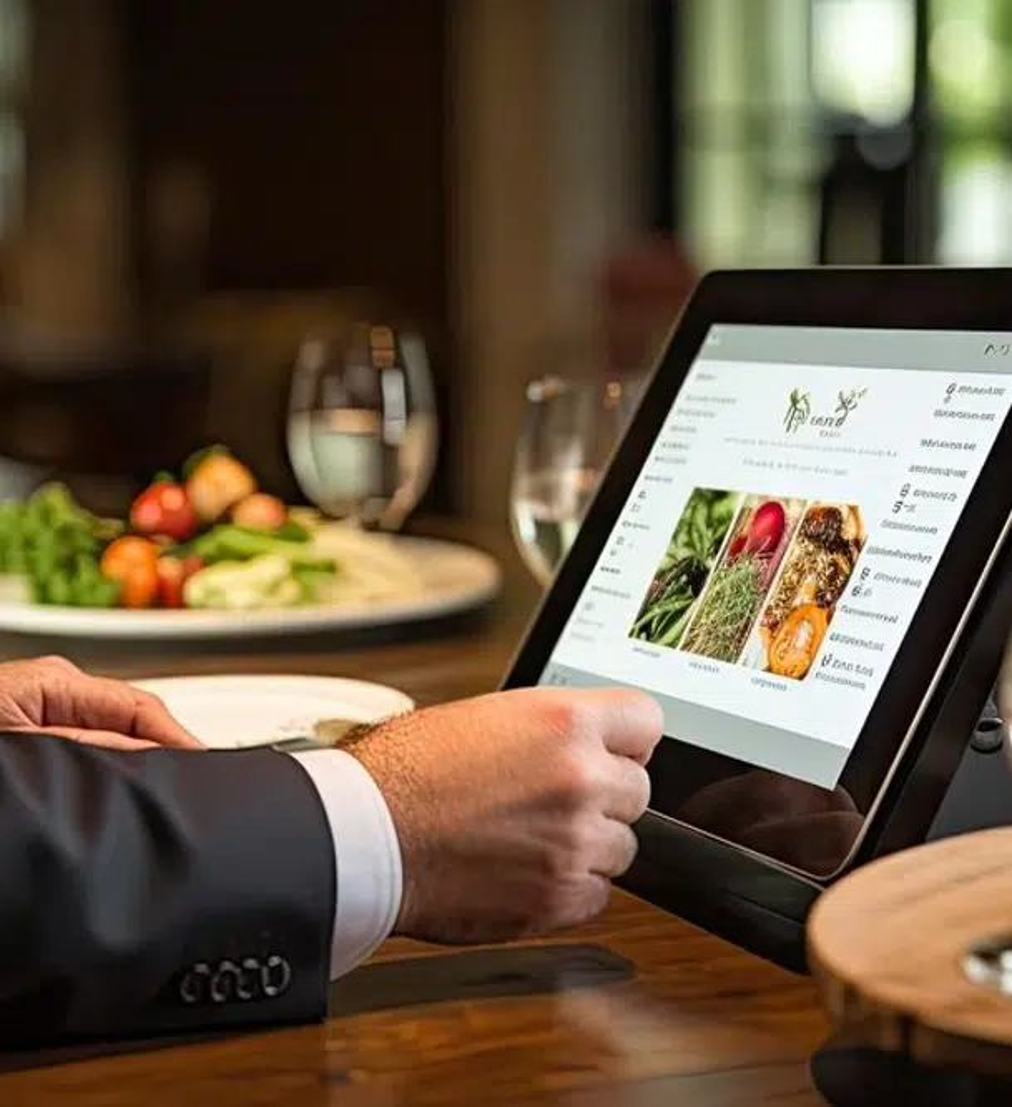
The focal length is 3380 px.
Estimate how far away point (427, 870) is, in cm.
128.5
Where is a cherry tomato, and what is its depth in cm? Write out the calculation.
Pixel: (133, 570)
Edge pixels: (123, 537), (143, 605)
Size in pixels = sqrt((143 - 123)^2 + (605 - 537)^2) = 71 px
Real size: about 4.3 cm
Depth = focal length * real size / size in pixels = 3380 * 4.3 / 71 = 204.7 cm
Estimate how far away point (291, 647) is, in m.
1.951
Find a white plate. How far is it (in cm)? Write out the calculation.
Pixel: (268, 703)
Edge pixels: (138, 687), (411, 703)
Size in pixels = sqrt((411 - 138)^2 + (703 - 687)^2) = 273 px
Real size: about 13.3 cm
Depth = focal length * real size / size in pixels = 3380 * 13.3 / 273 = 164.7 cm
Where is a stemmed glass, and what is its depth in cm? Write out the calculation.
Pixel: (562, 462)
Edge pixels: (530, 570), (587, 379)
Size in pixels = sqrt((587 - 530)^2 + (570 - 379)^2) = 199 px
Real size: about 11.4 cm
Depth = focal length * real size / size in pixels = 3380 * 11.4 / 199 = 193.6 cm
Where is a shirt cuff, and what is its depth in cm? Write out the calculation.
Pixel: (358, 855)
Edge pixels: (341, 750), (364, 959)
Size in pixels = sqrt((364 - 341)^2 + (959 - 750)^2) = 210 px
Real size: about 7.9 cm
Depth = focal length * real size / size in pixels = 3380 * 7.9 / 210 = 127.2 cm
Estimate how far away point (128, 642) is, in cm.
196.0
